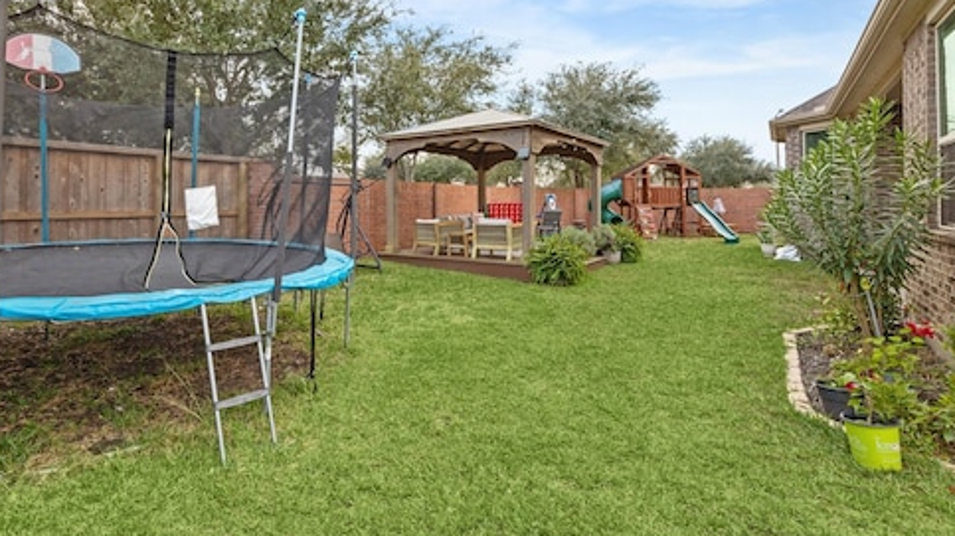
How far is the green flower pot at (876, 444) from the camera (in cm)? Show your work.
Edges: (843, 431), (901, 431)
Physical size ~ 24.6 cm
Size in the image = 901 - 843 = 58 px
Focal length ~ 570 px
Depth = focal length * physical size / size in the image = 570 * 24.6 / 58 = 241.8 cm
